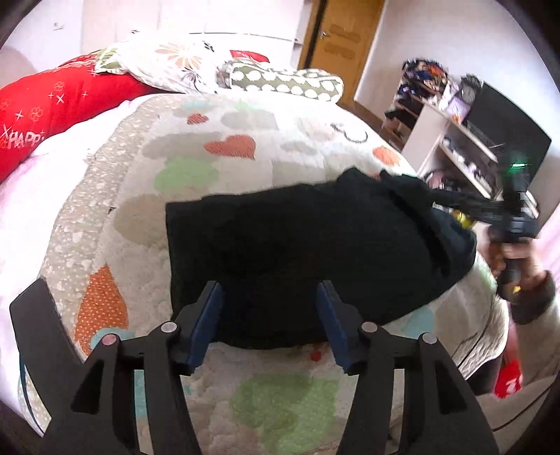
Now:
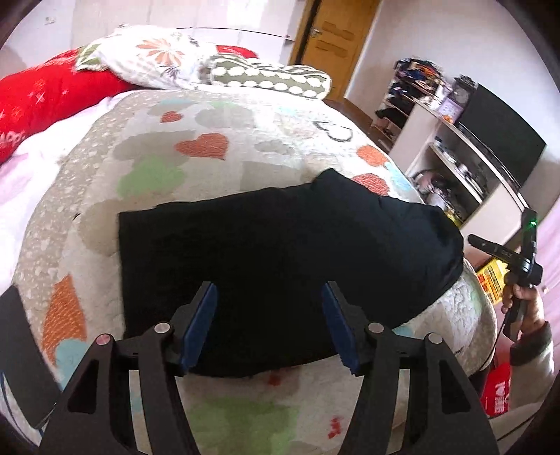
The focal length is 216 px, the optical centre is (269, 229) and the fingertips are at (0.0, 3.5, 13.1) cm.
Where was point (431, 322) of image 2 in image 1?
[448, 306]
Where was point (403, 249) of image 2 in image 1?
[419, 241]
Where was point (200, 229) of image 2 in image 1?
[246, 219]
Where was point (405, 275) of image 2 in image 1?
[423, 263]
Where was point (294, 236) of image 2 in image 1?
[326, 226]
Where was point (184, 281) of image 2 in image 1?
[223, 270]
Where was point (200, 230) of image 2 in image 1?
[246, 220]
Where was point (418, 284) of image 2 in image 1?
[435, 272]
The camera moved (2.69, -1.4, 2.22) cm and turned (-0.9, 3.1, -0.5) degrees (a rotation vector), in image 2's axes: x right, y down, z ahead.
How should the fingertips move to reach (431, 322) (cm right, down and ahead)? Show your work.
In image 1: (448, 306)
Lens distortion: too large to triangulate
Depth by eye ≈ 20.3 cm
Right of the camera ≈ 21.1 cm
Down from the camera ≈ 12.2 cm
From the fingertips = (right, down, depth) - fingertips = (21.1, 12.2, 20.3) - (0.0, 3.5, 13.1) = (21.1, 8.7, 7.2) cm
Would closing now pinch that exact spot? no
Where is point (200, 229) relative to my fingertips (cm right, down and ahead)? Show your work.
In image 1: (246, 219)
Lens distortion: too large to triangulate
Depth by eye ≈ 18.4 cm
Right of the camera ≈ -6.1 cm
Down from the camera ≈ 0.1 cm
From the fingertips = (right, down, depth) - fingertips = (-6.1, 0.1, 18.4) - (0.0, 3.5, 13.1) = (-6.1, -3.4, 5.3) cm
Would closing now pinch that exact spot? no
